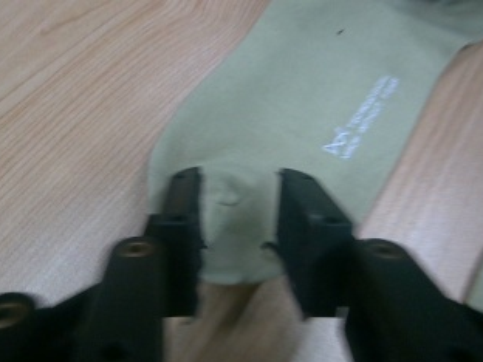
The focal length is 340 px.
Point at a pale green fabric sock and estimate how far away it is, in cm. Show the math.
Pixel: (305, 105)
Edges: (230, 56), (391, 168)
Apparent span = √((391 - 230)² + (168 - 56)²) = 196 px
True span ≈ 8.0 cm
Distance from the camera = focal length × true span / apparent span = 340 × 8.0 / 196 = 13.9 cm
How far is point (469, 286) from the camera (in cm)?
11.1
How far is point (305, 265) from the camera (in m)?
0.075
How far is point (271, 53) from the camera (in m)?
0.147
